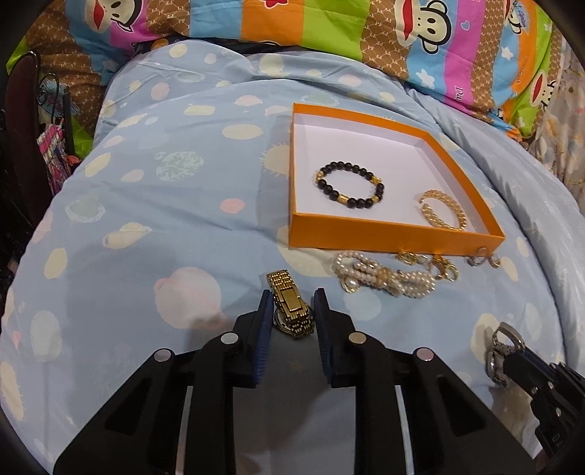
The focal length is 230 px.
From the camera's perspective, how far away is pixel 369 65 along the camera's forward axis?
0.403 metres

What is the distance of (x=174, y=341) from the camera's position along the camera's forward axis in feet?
0.339

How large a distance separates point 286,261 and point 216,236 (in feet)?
0.170

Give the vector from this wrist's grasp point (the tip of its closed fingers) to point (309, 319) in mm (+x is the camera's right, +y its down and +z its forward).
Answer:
(9, 9, -15)

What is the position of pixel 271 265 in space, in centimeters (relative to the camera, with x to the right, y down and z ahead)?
(-1.3, 1.8, 14.2)

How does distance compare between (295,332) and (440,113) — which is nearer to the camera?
(295,332)

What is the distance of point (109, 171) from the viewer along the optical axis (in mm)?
188

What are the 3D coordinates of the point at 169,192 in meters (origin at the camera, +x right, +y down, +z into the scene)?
(-0.108, -0.039, 0.174)

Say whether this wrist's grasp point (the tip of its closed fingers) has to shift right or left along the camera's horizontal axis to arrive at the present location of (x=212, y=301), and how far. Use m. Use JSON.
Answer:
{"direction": "left", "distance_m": 0.047}

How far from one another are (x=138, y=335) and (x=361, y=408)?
0.402 feet

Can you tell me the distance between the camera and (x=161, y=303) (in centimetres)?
11.6

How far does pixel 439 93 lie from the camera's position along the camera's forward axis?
0.451 metres

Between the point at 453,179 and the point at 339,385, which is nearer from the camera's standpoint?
the point at 339,385

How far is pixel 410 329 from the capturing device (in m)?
0.120

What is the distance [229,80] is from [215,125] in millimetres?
227

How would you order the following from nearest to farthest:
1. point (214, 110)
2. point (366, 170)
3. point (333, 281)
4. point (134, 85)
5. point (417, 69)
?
point (333, 281)
point (366, 170)
point (214, 110)
point (134, 85)
point (417, 69)

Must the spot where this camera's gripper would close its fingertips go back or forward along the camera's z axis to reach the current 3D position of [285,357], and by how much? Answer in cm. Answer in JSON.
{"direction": "back", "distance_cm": 2.3}

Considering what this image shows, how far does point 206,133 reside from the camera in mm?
238

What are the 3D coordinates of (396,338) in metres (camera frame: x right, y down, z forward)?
(0.063, 0.062, 0.116)

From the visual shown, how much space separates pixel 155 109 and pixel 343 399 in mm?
455

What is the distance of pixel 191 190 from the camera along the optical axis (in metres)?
0.178

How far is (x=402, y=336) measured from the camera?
4.61 inches

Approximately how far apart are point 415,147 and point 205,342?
0.355 metres

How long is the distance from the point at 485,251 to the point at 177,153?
33.2cm

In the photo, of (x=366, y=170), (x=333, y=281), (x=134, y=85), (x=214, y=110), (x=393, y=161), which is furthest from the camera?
(x=134, y=85)

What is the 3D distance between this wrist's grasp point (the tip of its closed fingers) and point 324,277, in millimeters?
25
